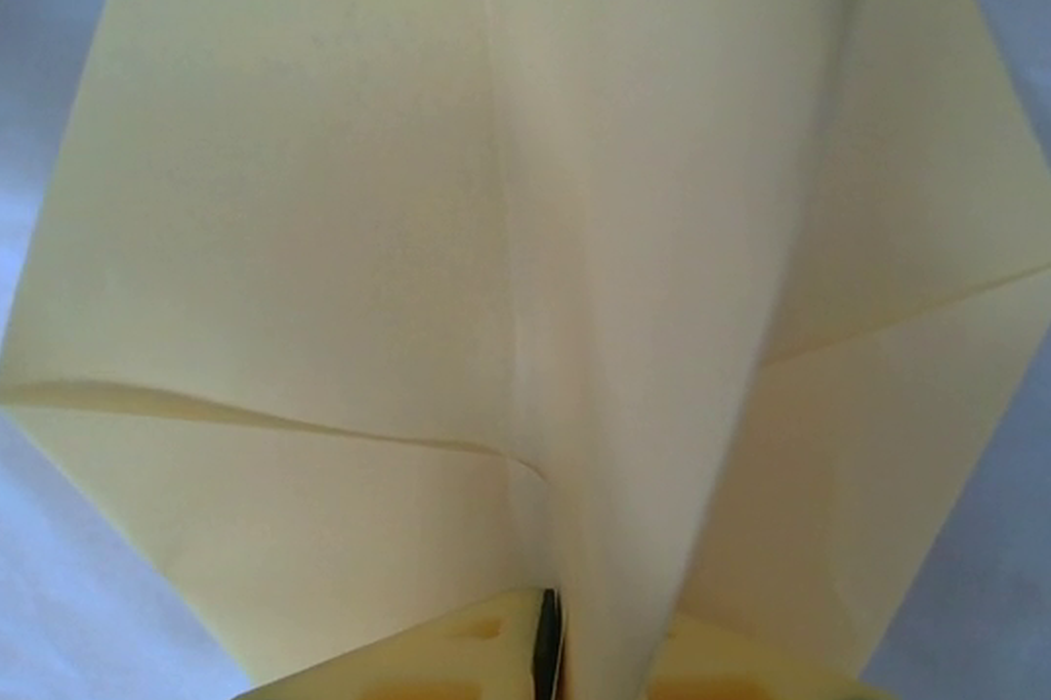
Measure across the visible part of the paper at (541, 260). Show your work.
True size ≈ 11.1 cm
Edge pixels: (77, 102), (996, 415)
Apparent size = √((996 - 77)² + (415 - 102)²) = 971 px
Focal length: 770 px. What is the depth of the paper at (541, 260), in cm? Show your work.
Distance from the camera = focal length · true size / apparent size = 770 · 11.1 / 971 = 8.8 cm
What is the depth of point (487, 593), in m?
0.092
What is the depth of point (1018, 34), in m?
0.076
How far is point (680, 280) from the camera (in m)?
0.085
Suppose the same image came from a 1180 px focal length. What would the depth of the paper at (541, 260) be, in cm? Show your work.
Distance from the camera = focal length · true size / apparent size = 1180 · 11.1 / 971 = 13.5 cm
